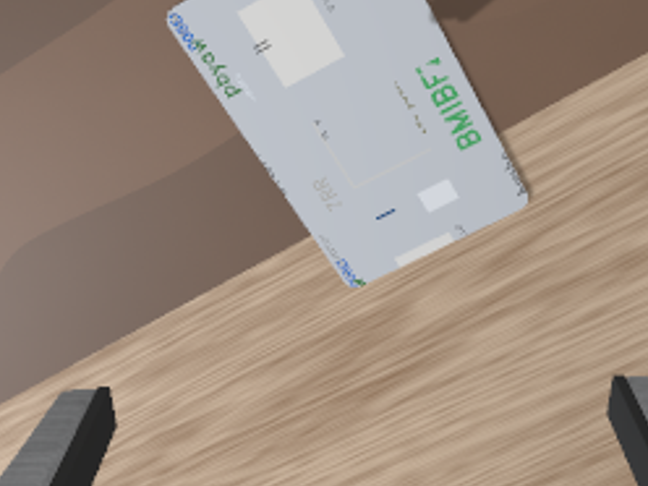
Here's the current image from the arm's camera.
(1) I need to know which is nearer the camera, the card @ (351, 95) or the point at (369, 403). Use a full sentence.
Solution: The nearer to the camera, of the card @ (351, 95) and the point at (369, 403), is the card @ (351, 95).
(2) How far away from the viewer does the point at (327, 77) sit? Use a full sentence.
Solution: Seen from the camera, the point at (327, 77) lies at a depth of 16.1 cm.
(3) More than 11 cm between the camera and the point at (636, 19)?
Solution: yes
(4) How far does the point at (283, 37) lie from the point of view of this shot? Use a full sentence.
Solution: From the lens, the point at (283, 37) is about 15.7 cm away.
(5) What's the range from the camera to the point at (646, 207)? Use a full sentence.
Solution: From the look of it, the point at (646, 207) is 17.6 cm from the camera.
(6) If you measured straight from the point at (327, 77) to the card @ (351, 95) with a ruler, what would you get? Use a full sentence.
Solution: Taking depth into account, the point at (327, 77) and the card @ (351, 95) are 0.7 cm apart.
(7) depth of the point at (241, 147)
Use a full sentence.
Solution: In this image, the depth of the point at (241, 147) is roughly 17.3 cm.
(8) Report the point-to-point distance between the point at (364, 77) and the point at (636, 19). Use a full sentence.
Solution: The distance from the point at (364, 77) to the point at (636, 19) is 6.5 cm.
